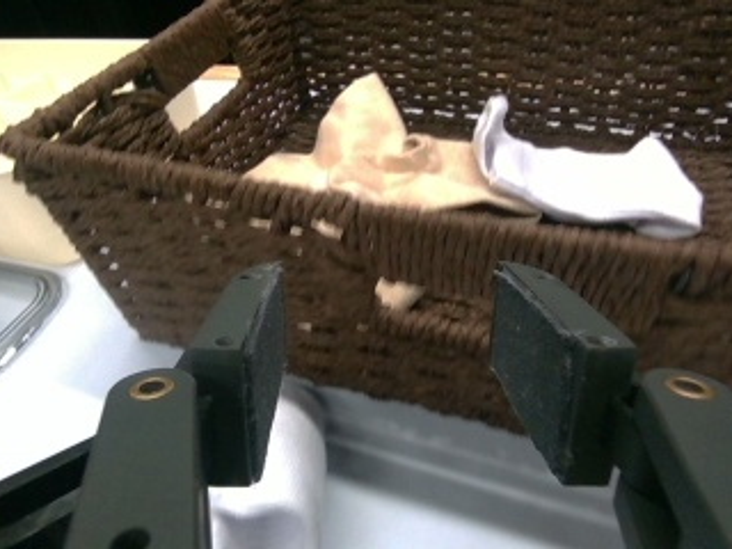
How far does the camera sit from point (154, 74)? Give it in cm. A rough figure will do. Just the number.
25
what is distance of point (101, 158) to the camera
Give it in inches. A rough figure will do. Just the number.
7
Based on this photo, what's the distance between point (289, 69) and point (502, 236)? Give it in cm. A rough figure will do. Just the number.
31
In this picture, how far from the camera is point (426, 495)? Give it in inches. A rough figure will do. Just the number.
8
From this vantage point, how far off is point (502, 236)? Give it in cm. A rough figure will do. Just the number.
13
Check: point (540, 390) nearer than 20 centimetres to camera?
yes
